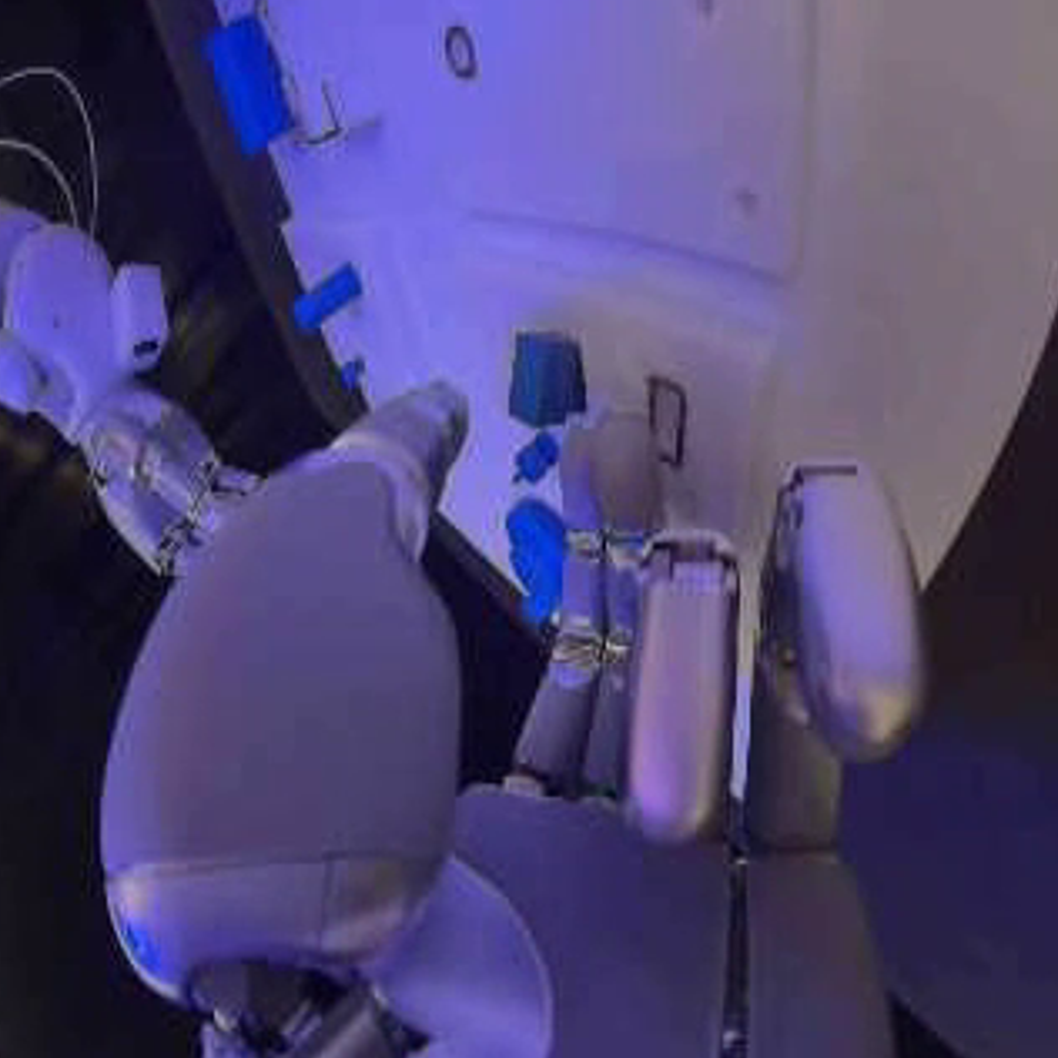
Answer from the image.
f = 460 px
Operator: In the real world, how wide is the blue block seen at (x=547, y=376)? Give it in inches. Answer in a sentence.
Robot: Edge to edge, the blue block seen at (x=547, y=376) spans 0.9 in.
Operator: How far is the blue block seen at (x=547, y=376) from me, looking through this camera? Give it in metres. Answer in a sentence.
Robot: The blue block seen at (x=547, y=376) is at a depth of 0.129 m.
